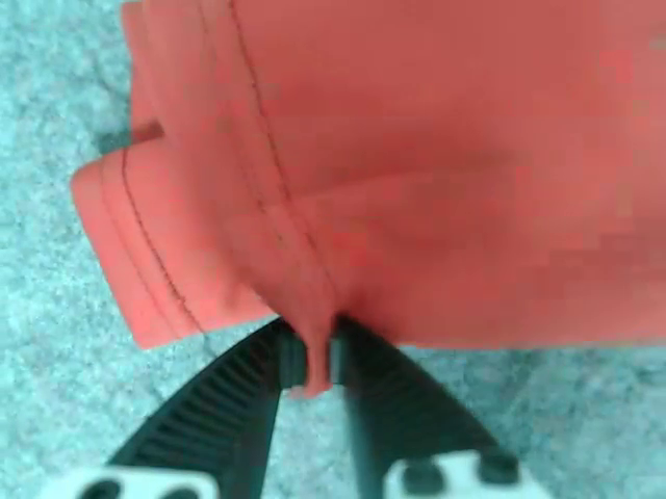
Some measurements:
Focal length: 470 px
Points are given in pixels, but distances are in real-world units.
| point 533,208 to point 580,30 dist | 1.7 inches. |
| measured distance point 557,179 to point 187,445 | 4.2 inches. |
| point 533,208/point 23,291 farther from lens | Point 23,291. |
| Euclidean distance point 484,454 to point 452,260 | 2.5 inches. |
